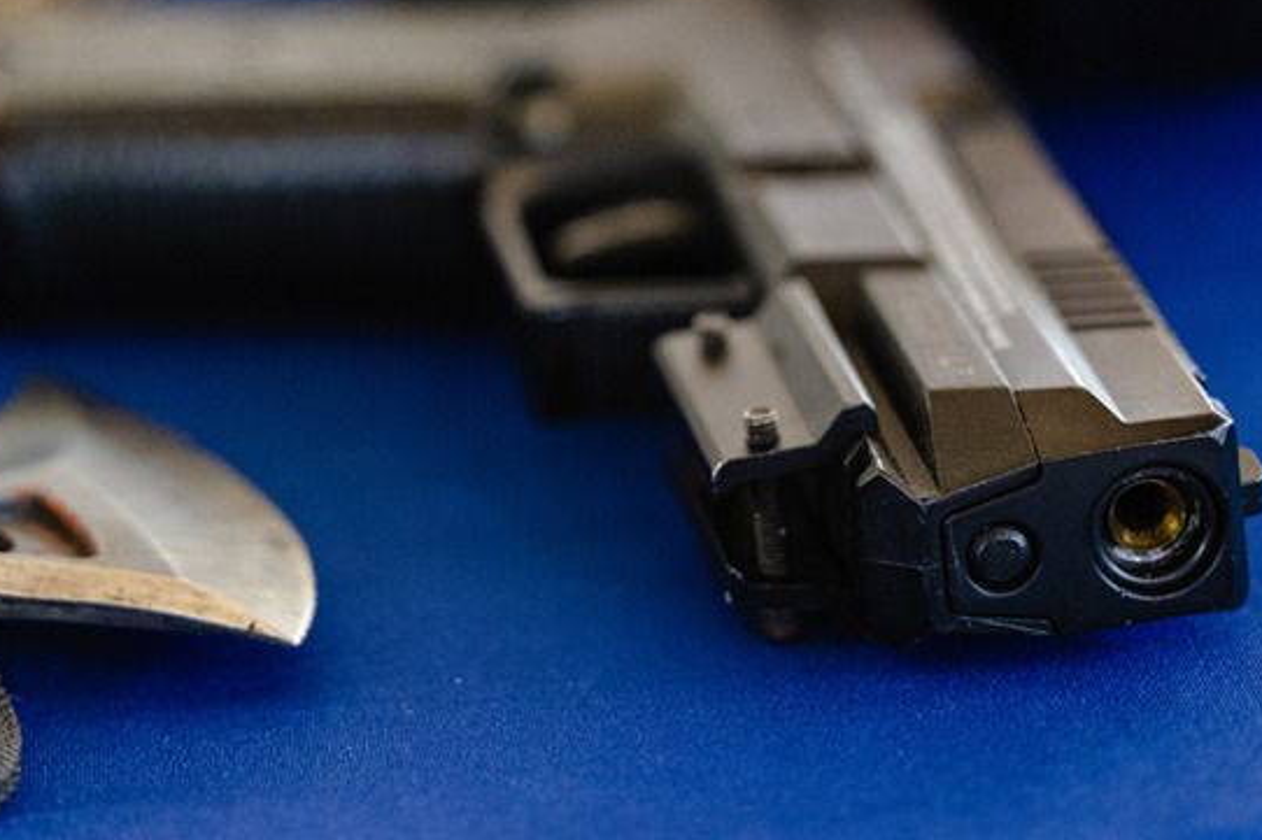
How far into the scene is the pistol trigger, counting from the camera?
498 mm
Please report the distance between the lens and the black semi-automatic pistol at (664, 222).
501 mm
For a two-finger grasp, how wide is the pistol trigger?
10 mm
